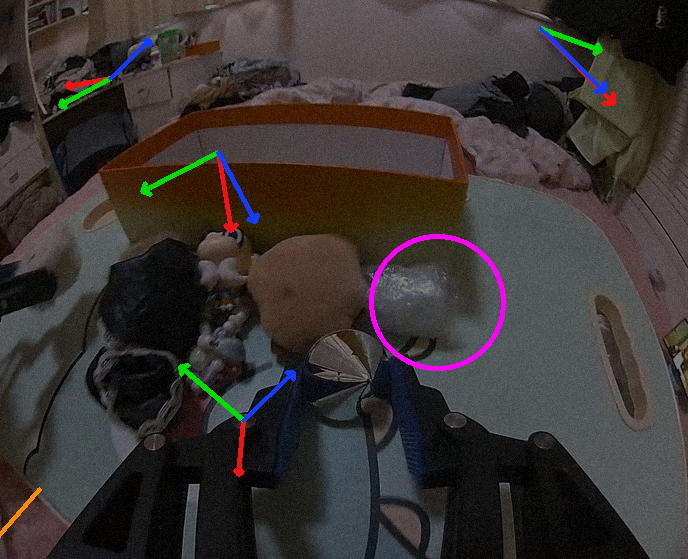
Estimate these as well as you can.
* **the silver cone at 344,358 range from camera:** 11 cm
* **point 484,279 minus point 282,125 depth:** -6 cm
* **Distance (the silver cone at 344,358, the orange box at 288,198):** 7 cm
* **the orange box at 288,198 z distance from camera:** 13 cm
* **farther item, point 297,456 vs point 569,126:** point 569,126
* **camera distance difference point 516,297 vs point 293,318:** 4 cm
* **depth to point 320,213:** 13 cm
